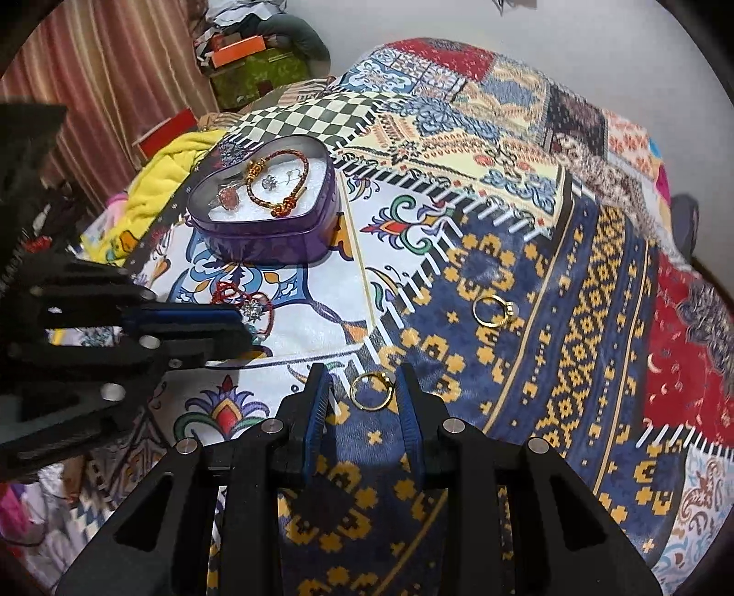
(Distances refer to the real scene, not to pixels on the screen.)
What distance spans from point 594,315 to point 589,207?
0.07m

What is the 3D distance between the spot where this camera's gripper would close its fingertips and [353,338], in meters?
0.02

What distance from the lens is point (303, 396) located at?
0.314 ft

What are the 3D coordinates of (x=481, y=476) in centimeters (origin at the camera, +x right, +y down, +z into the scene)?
(3.1, 4.3, 5.6)

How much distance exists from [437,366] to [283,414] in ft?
0.23

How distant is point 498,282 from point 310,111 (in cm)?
23.1

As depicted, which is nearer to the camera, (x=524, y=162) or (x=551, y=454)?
(x=551, y=454)

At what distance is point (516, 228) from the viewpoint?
144 mm

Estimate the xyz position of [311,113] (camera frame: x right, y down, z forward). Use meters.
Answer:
(-0.045, -0.184, 0.228)

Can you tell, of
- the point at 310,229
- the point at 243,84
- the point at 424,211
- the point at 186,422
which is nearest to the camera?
the point at 186,422

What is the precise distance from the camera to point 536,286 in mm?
138

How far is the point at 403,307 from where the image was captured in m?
0.14

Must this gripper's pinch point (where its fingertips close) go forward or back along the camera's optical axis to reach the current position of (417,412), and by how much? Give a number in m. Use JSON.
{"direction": "back", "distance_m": 0.043}

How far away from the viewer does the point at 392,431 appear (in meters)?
0.11

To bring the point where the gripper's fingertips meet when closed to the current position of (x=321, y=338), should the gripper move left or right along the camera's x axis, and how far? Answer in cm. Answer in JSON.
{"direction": "left", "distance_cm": 1.8}

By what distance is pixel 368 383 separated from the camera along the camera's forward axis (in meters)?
0.12

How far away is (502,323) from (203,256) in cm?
18.8

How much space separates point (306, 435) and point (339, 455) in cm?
3.6

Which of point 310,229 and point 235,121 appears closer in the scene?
point 310,229

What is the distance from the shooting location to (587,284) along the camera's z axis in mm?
127

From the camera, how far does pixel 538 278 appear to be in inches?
5.44

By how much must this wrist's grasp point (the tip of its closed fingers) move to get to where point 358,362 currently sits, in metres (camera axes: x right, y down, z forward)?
(-0.001, -0.009, -0.002)

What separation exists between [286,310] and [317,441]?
0.08 metres

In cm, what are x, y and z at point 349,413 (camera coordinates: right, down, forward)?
(-0.4, 4.7, 11.4)

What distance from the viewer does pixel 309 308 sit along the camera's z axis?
0.14 m

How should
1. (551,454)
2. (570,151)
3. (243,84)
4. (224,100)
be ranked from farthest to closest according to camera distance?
(224,100) > (243,84) > (570,151) > (551,454)

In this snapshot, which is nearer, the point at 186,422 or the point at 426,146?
the point at 186,422
